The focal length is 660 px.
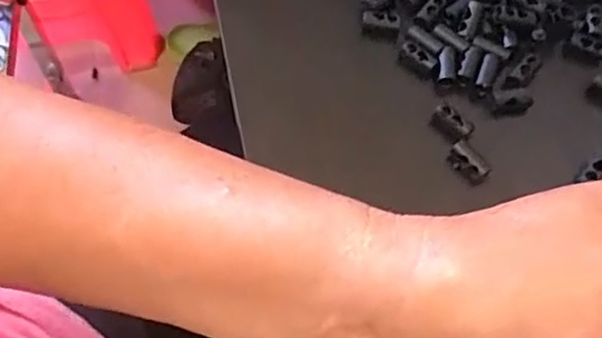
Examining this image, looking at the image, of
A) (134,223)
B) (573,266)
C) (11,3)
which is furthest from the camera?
(11,3)

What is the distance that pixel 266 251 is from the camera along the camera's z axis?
0.215 m

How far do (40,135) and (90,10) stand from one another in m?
0.885

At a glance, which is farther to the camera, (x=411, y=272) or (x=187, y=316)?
(x=187, y=316)

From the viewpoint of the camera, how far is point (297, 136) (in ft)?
1.075

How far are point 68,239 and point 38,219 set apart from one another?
0.015 meters

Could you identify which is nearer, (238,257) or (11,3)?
(238,257)

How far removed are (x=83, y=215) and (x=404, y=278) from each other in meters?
0.119

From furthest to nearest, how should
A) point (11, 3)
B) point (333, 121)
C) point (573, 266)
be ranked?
point (11, 3) > point (333, 121) > point (573, 266)

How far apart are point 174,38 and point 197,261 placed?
3.421ft

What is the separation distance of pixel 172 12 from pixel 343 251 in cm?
113.1

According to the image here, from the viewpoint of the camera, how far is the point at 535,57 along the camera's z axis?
0.312 meters

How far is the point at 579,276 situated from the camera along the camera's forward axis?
182 millimetres

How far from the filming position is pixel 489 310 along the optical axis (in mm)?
186

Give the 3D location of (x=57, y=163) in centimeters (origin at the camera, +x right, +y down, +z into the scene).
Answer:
(-9.3, -0.2, 25.2)

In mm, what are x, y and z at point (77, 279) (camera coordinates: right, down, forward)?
(-86, 42, 257)

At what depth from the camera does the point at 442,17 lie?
0.319 m

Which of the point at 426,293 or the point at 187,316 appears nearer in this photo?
the point at 426,293

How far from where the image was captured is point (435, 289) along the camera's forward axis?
0.192 m

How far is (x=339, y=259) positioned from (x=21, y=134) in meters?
0.138

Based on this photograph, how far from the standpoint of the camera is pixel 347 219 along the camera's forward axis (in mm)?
216

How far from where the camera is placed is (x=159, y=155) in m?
0.246

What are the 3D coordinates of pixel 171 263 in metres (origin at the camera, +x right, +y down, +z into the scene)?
(-0.046, 0.033, 0.234)
